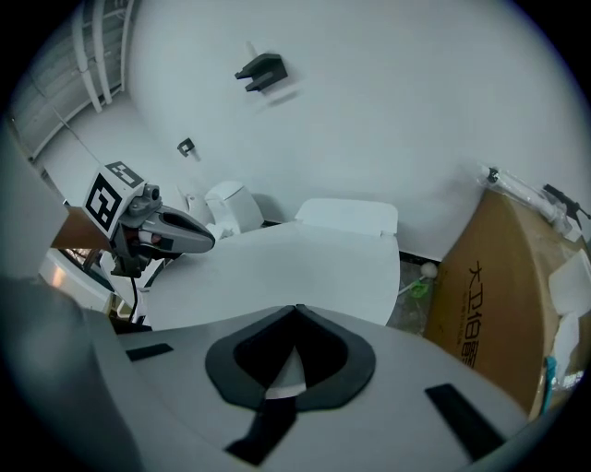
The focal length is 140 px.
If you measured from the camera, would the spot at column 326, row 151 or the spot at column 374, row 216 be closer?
spot at column 374, row 216
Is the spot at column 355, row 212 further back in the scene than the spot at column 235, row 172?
Nope.
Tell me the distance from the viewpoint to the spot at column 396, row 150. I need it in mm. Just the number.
397
